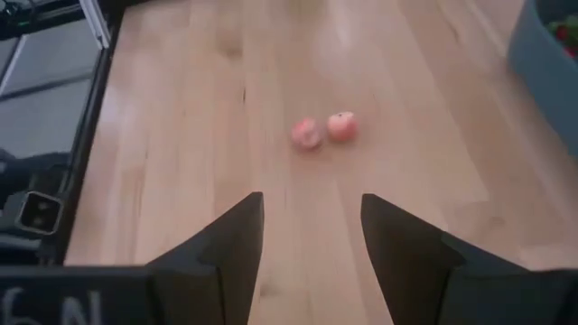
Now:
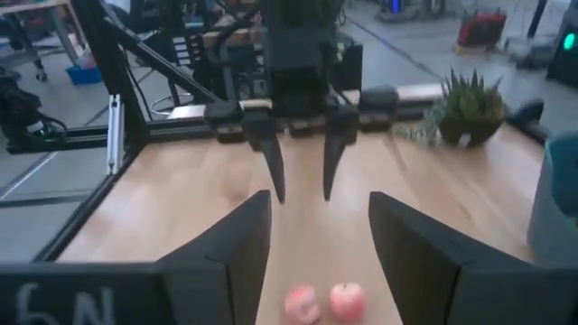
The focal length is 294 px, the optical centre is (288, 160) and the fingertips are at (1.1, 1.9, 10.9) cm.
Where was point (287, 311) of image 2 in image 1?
[294, 138]
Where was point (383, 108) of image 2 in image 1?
out of view
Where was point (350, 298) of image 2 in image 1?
[344, 125]
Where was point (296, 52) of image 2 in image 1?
out of view
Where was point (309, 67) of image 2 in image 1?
out of view
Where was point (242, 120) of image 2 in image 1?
out of view
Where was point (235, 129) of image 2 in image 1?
out of view
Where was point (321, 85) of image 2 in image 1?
out of view
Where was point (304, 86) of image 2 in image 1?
out of view
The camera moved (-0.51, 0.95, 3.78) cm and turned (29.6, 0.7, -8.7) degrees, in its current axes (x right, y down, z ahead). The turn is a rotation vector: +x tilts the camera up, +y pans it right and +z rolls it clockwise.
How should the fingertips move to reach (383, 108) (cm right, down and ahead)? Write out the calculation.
Match in image 1: out of view, so can't triangulate
Depth ≈ 27.5 cm
Right of the camera = (x − centre x) × depth / focal length = (383 − 288) × 27.5 / 294 = 8.9 cm
Down from the camera = (y − centre y) × depth / focal length = (108 − 160) × 27.5 / 294 = -4.9 cm
From the fingertips = (right, down, depth) − fingertips = (8.9, -4.9, 27.5) − (1.1, 1.9, 10.9) = (7.8, -6.8, 16.6) cm
Is that point where the fingertips would close? no
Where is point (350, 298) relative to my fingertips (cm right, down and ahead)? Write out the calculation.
Match in image 1: (344, 125)
Lens distortion: small
Corrected for the turn = (344, 125) rotated by (-29.6, -0.7, 8.7) degrees = (337, 293)
Parallax in x = 337 − 350 = -13 px
Pixels from centre = 337 − 288 = 49 px
Depth = (focal length × move right − pixels from centre × move ahead) / parallax = (294 × (-0.51) − 49 × 3.78) / (-13) = (-149.94 − 185.22) / (-13) = -335.16 / (-13) = 25.8 cm
Right of the camera = (x − centre x) × depth / focal length = (350 − 288) × 25.8 / 294 = 5.4 cm
Down from the camera = (y − centre y) × depth / focal length = (298 − 160) × 25.8 / 294 = 12.1 cm
From the fingertips = (right, down, depth) − fingertips = (5.4, 12.1, 25.8) − (1.1, 1.9, 10.9) = (4.3, 10.2, 14.9) cm
Is that point where the fingertips would close? no
